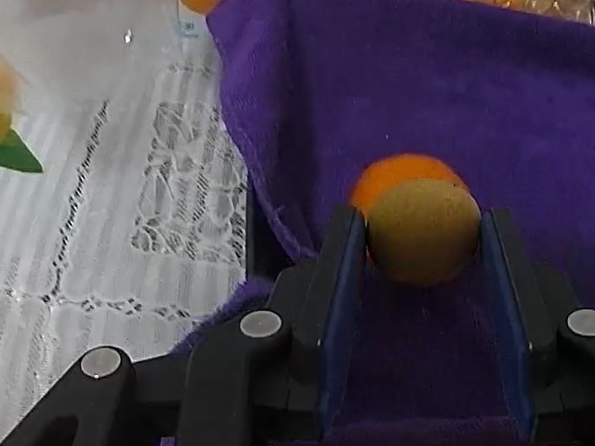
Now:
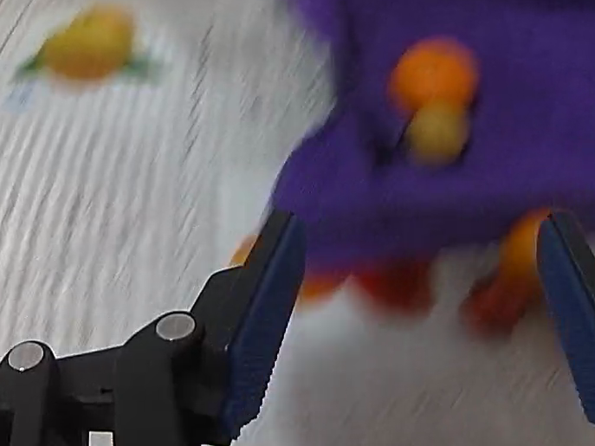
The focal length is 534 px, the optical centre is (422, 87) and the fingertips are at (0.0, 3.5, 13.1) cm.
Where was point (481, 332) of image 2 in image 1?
out of view
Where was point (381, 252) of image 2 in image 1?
out of view
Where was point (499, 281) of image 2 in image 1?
out of view
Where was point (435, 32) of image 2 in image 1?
[424, 109]
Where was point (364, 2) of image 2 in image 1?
[326, 63]
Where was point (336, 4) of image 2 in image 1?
[275, 76]
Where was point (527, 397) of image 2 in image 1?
out of view
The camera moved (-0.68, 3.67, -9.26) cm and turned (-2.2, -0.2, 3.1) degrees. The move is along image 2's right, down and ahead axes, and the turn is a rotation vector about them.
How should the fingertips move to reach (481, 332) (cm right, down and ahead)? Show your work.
Match in image 1: out of view, so can't triangulate
Depth by eye ≈ 19.2 cm
Right of the camera ≈ 2.3 cm
Down from the camera ≈ 9.6 cm
Offset = (right, down, depth) - fingertips = (2.3, 9.6, 19.2) - (0.0, 3.5, 13.1) = (2.3, 6.1, 6.1) cm
Between the fingers? no
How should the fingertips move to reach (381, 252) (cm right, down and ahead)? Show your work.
Match in image 1: out of view, so can't triangulate
Depth by eye ≈ 19.9 cm
Right of the camera ≈ -1.6 cm
Down from the camera ≈ 6.4 cm
Offset = (right, down, depth) - fingertips = (-1.6, 6.4, 19.9) - (0.0, 3.5, 13.1) = (-1.6, 2.9, 6.8) cm
Between the fingers? no
